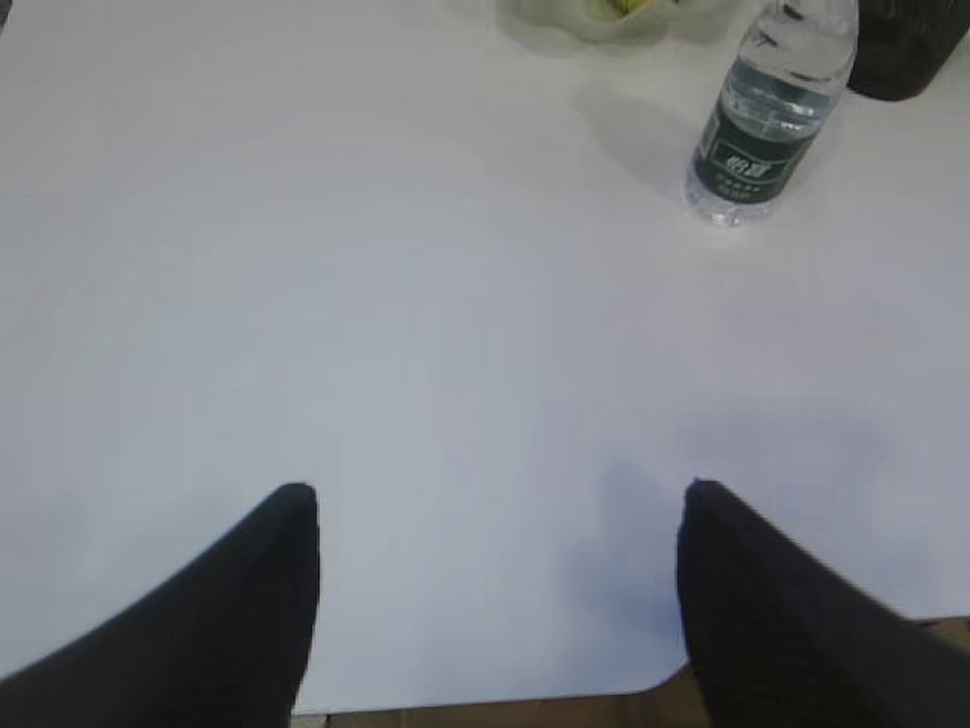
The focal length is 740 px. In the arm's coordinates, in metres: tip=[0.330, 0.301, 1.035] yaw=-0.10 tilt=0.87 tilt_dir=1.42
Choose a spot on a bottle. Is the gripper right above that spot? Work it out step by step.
Bottle: pixel (785, 79)
Where the gripper would land: (452, 674)
Offset right in the image ~ 0.158 m
Offset up in the image ~ 0.272 m
Image right, in the arm's axes = (cos(yaw), sin(yaw)) = (cos(-0.10), sin(-0.10)) = (0.995, -0.100)
Image up, in the arm's axes = (-sin(yaw), cos(yaw)) = (0.100, 0.995)
Move = offset right * image right + offset up * image up = 0.158 * (0.995, -0.100) + 0.272 * (0.100, 0.995) = (0.184, 0.255) m
New position = tip + move = (0.330, 0.301) + (0.184, 0.255) = (0.514, 0.556) m
Distance to move = sqrt(0.184**2 + 0.255**2) = 0.314 m
Lined up (within 0.02 m)? 0.314 >= 0.02, so no
